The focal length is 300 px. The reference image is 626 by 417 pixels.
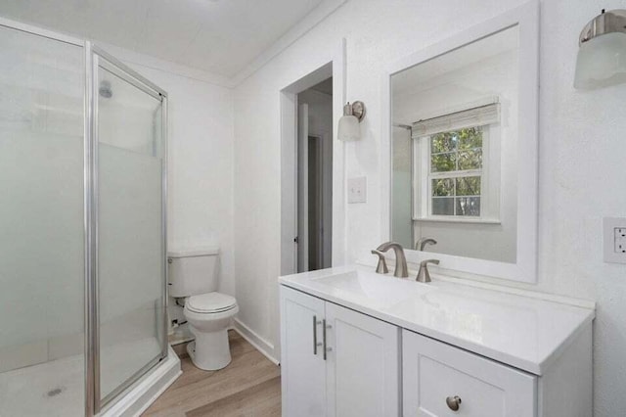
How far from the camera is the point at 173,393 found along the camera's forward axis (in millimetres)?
1890

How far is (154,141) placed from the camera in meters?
2.18

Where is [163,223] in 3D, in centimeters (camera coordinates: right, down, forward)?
(-112, 11, 226)

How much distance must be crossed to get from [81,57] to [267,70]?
3.97ft

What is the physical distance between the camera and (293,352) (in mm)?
1283

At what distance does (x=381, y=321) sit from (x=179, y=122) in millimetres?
2484

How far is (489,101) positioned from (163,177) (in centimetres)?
212

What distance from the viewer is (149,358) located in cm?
201

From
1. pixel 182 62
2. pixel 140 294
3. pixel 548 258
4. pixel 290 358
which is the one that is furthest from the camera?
pixel 182 62

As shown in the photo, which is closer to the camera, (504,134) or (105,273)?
(504,134)

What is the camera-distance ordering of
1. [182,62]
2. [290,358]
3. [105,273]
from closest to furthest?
[290,358]
[105,273]
[182,62]

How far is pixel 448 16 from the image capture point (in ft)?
4.08

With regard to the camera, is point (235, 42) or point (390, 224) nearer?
point (390, 224)

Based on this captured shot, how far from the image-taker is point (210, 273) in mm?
2578

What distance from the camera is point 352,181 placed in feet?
5.47

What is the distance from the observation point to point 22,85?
1778mm

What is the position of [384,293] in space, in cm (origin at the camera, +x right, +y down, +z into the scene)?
(32, 37, 134)

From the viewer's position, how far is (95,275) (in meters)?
1.58

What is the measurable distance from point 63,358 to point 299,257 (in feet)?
5.52

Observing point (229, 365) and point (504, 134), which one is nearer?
point (504, 134)

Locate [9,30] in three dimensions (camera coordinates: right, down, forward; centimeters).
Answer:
(-156, -91, 155)

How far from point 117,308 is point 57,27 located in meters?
1.92

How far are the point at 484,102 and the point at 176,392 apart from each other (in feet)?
7.56
